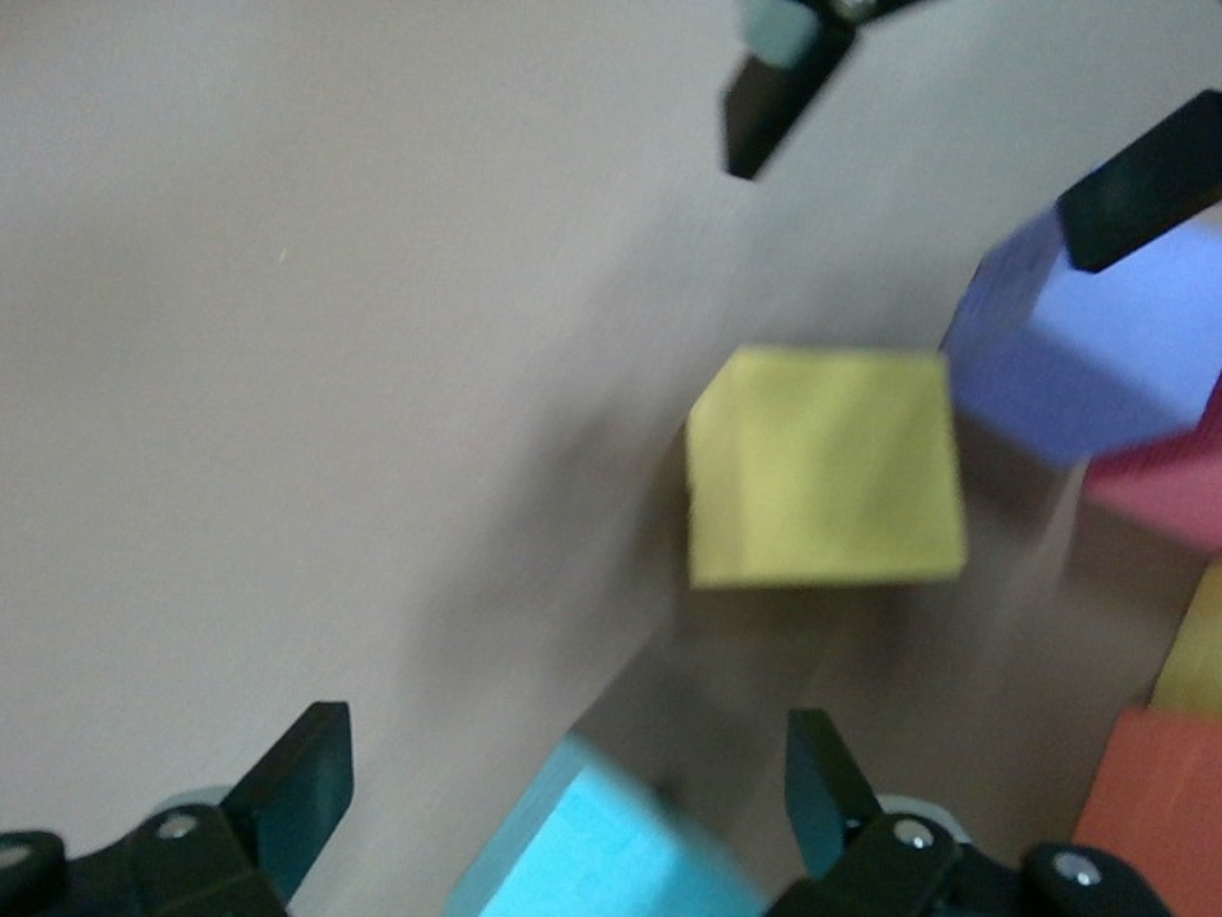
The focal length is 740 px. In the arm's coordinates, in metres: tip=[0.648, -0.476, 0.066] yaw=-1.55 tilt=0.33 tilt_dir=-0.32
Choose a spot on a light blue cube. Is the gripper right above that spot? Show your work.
Light blue cube: pixel (602, 853)
Spot straight below the gripper: (560, 713)
Gap right in the picture ~ 0.007 m
Gap up in the picture ~ -0.026 m
Picture right, in the arm's axes = (cos(yaw), sin(yaw)) = (cos(-1.55), sin(-1.55)) = (0.021, -1.000)
Picture up, in the arm's axes = (-sin(yaw), cos(yaw)) = (1.000, 0.021)
Move = gap right * picture right + gap up * picture up = 0.007 * (0.021, -1.000) + (-0.026) * (1.000, 0.021) = (-0.026, -0.008) m
Target = tip + move = (0.648, -0.476) + (-0.026, -0.008) = (0.622, -0.484) m
Distance to move = sqrt((-0.026)**2 + (-0.008)**2) = 0.027 m
Lined up (within 0.02 m)? 0.027 >= 0.02, so no
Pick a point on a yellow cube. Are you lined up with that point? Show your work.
Yellow cube: pixel (825, 465)
Spot straight below the gripper: (560, 713)
Gap right in the picture ~ 0.066 m
Gap up in the picture ~ 0.066 m
Picture right, in the arm's axes = (cos(yaw), sin(yaw)) = (cos(-1.55), sin(-1.55)) = (0.021, -1.000)
Picture up, in the arm's axes = (-sin(yaw), cos(yaw)) = (1.000, 0.021)
Move = gap right * picture right + gap up * picture up = 0.066 * (0.021, -1.000) + 0.066 * (1.000, 0.021) = (0.067, -0.065) m
Target = tip + move = (0.648, -0.476) + (0.067, -0.065) = (0.715, -0.541) m
Distance to move = sqrt(0.067**2 + (-0.065)**2) = 0.093 m
Lined up (within 0.02 m)? 0.093 >= 0.02, so no
